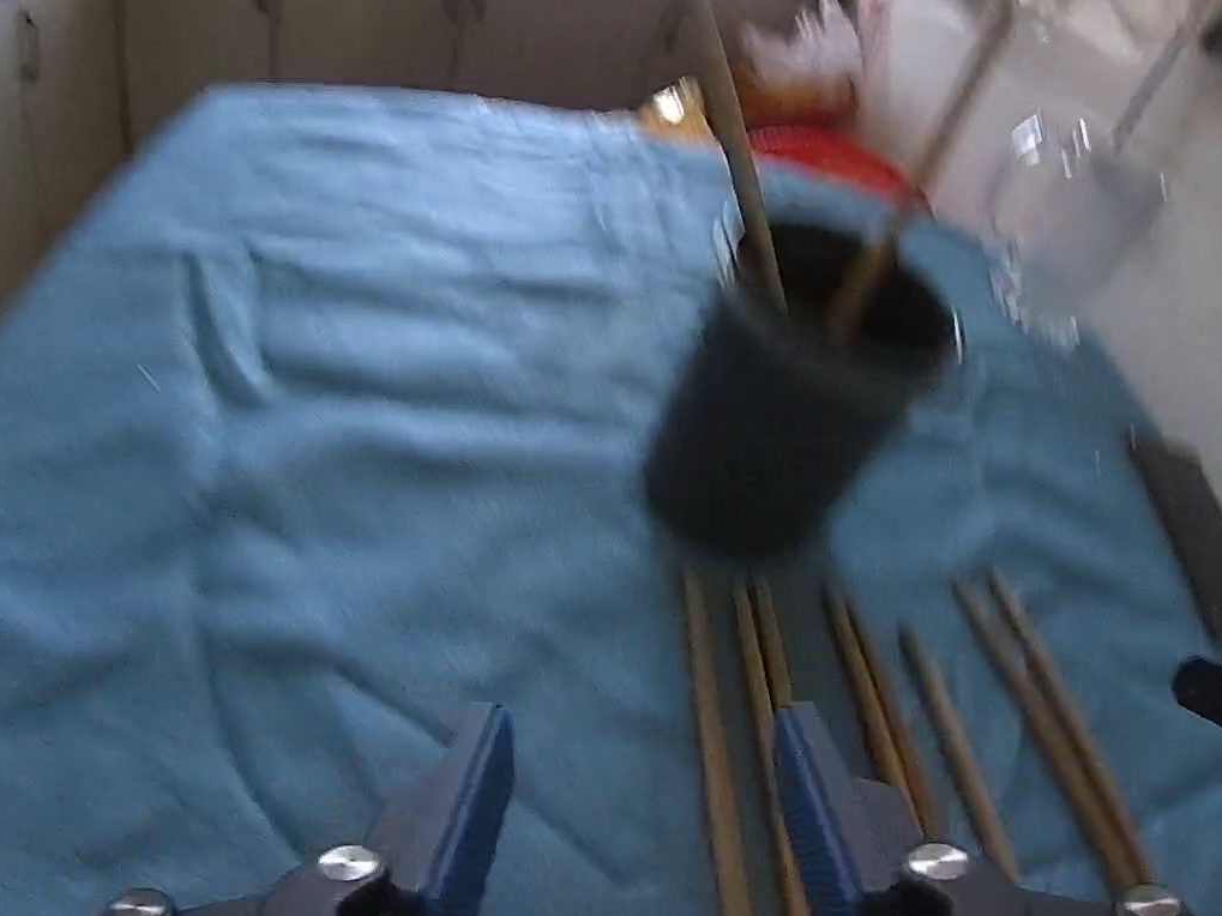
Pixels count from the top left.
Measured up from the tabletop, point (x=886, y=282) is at 9.3 centimetres.
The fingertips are 7.7 centimetres off the tabletop.
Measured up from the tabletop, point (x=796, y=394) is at 7.7 centimetres.
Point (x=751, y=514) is 2.5 centimetres above the tabletop.
